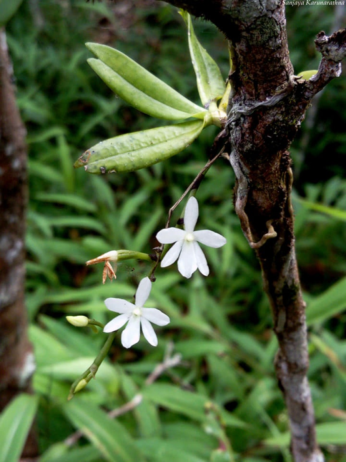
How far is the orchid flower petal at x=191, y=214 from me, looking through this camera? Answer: 14.7 centimeters
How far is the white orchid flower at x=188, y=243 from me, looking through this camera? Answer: 14.8 centimeters
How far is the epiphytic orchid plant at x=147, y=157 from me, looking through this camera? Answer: 14.8 centimeters
